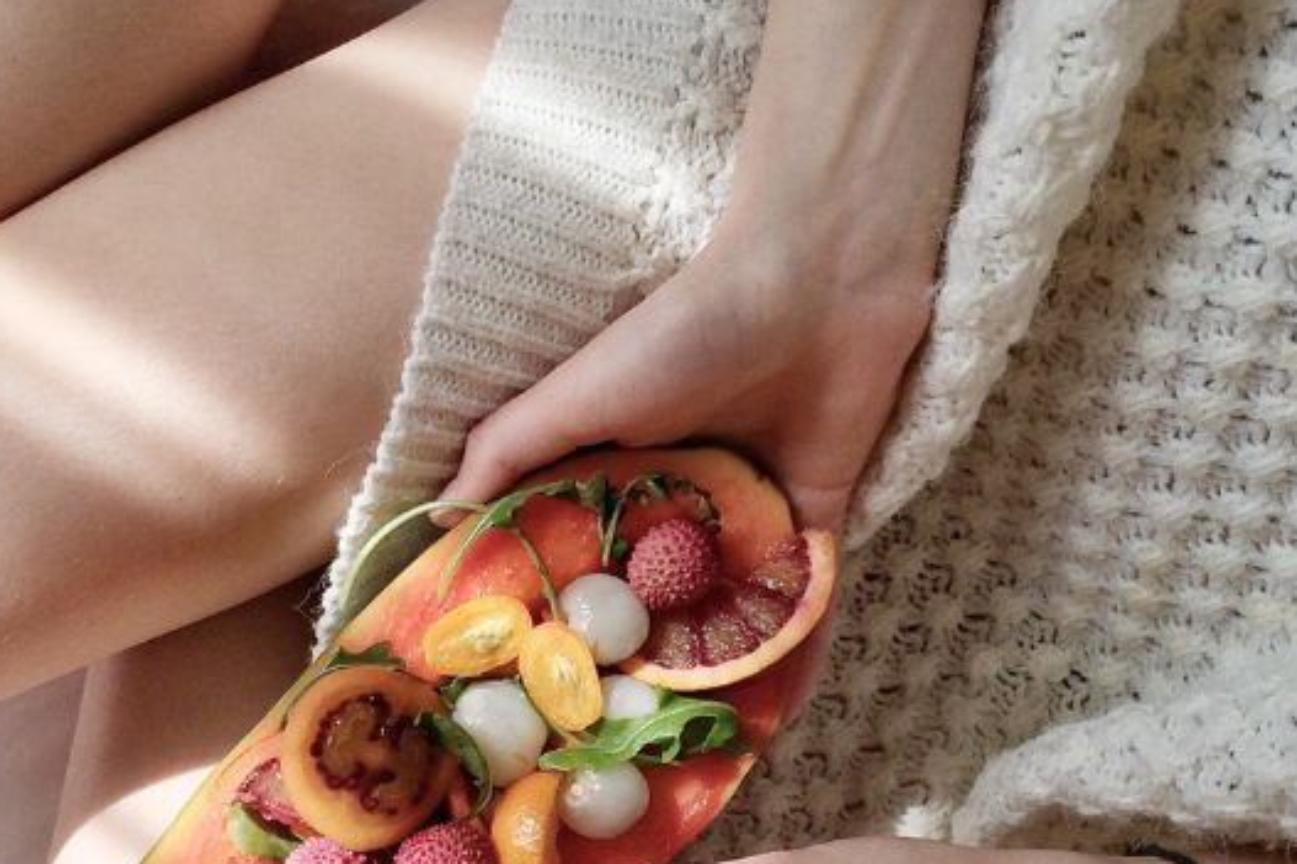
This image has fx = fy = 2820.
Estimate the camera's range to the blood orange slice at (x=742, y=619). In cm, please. 95.8 centimeters
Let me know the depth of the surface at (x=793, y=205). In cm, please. 92.8 centimeters
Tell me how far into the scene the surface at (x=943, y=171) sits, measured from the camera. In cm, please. 92.9 centimeters
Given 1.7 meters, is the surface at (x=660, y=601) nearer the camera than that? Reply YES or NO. YES
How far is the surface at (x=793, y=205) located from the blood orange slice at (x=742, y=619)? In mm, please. 140 millimeters
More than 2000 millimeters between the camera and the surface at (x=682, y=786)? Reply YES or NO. NO
